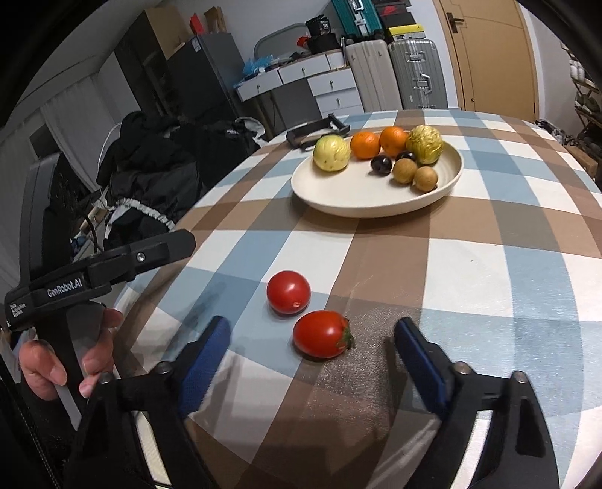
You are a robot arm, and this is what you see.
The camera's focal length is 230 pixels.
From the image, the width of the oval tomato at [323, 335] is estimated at 0.03 m.
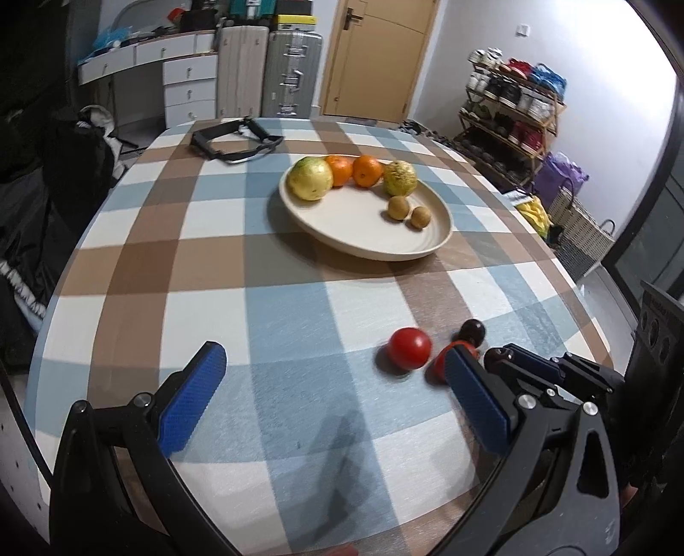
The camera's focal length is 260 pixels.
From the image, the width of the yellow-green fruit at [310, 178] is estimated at 0.05 m.
